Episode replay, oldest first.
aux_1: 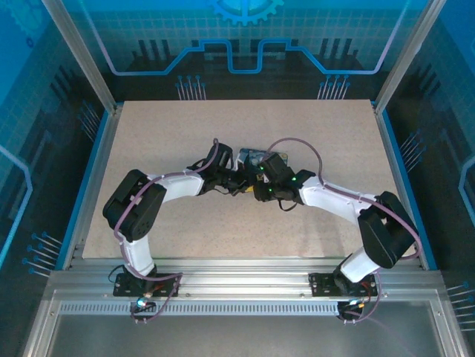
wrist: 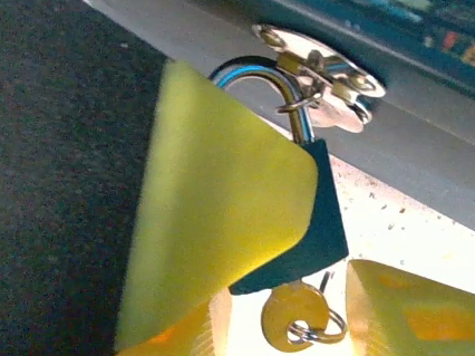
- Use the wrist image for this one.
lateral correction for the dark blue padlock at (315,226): Right by 0.5 cm
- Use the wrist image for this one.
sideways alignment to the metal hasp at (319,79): Right by 0.5 cm
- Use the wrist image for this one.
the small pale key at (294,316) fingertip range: 0.8 cm
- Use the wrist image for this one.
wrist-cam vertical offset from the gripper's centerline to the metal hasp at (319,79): Up by 4.4 cm
